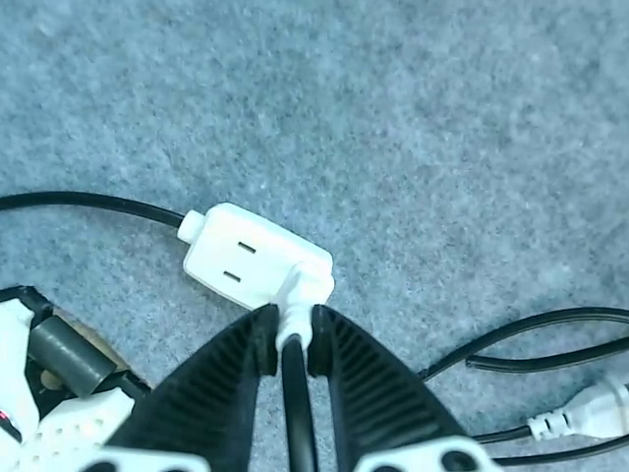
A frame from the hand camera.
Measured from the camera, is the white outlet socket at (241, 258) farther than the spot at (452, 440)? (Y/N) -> Y.
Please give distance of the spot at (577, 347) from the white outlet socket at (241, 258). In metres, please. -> About 0.134 m.
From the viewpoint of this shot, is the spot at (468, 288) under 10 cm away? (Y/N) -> N.
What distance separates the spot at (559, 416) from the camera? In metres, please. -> About 0.176 m.
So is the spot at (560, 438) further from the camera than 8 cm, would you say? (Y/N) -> Y.
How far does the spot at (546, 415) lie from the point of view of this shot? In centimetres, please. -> About 17.8 cm.
